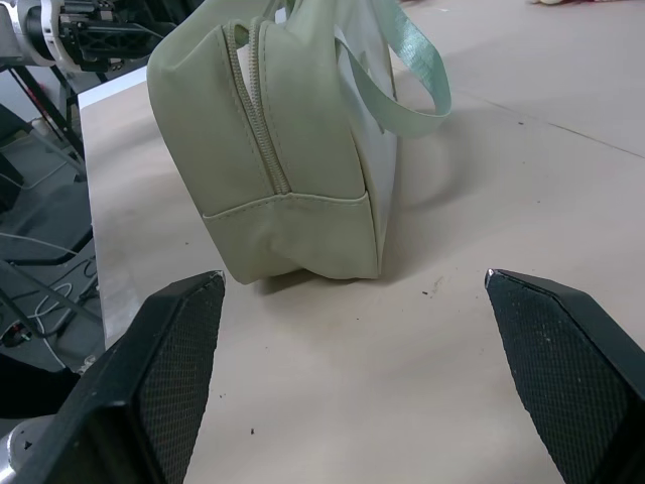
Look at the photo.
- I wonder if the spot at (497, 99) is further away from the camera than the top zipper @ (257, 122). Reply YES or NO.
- YES
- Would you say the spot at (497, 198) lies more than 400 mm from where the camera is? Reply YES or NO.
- NO
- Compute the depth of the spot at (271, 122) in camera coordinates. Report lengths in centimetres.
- 17.8 cm
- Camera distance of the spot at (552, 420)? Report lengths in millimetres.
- 75 mm
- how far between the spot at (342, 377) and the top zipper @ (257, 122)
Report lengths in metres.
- 0.129 m
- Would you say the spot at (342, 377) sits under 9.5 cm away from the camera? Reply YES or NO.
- NO
